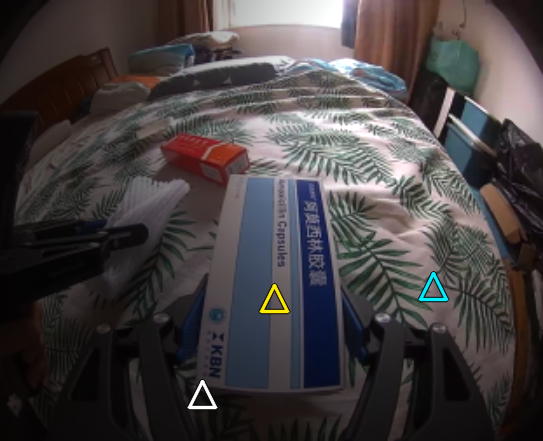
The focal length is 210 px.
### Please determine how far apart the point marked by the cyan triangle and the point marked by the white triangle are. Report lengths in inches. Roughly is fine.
8 inches

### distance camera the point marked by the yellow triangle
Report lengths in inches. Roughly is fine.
4 inches

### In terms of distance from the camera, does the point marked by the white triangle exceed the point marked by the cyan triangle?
No

